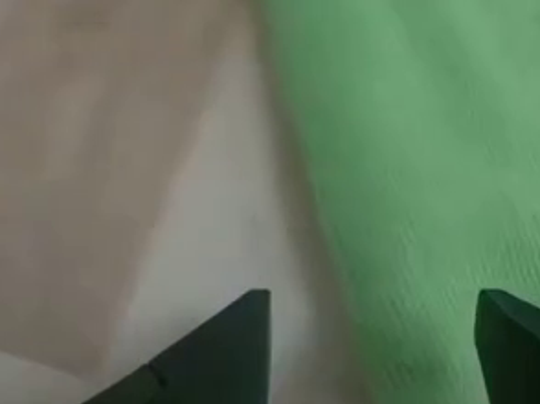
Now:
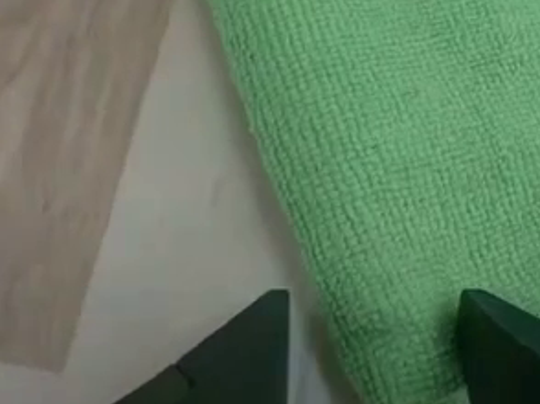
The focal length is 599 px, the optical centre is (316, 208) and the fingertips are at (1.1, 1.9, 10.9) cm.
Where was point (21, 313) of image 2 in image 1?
[59, 311]
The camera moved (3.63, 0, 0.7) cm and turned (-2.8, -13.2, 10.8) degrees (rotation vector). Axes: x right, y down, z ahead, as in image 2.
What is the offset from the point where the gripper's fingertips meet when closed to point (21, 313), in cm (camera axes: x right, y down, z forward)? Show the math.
In image 1: (59, 311)
Lens distortion: small
Corrected for the turn = (59, 311) rotated by (2.8, 13.2, -10.8) degrees = (230, 306)
Disparity in x = 230 - 21 = 209 px
Pixels from centre = 230 - 316 = -86 px
Depth = (focal length * move right - pixels from centre * move ahead) / disparity = (599 * 3.63 - (-86) * 0.7) / 209 = (2174.37 - (-60.2)) / 209 = 2234.57 / 209 = 10.7 cm
Right of the camera = (x - centre x) * depth / focal length = (21 - 316) * 10.7 / 599 = -5.3 cm
Down from the camera = (y - centre y) * depth / focal length = (313 - 208) * 10.7 / 599 = 1.9 cm
Offset = (right, down, depth) - fingertips = (-5.3, 1.9, 10.7) - (1.1, 1.9, 10.9) = (-6.4, 0.0, -0.2) cm
Between the fingers? no
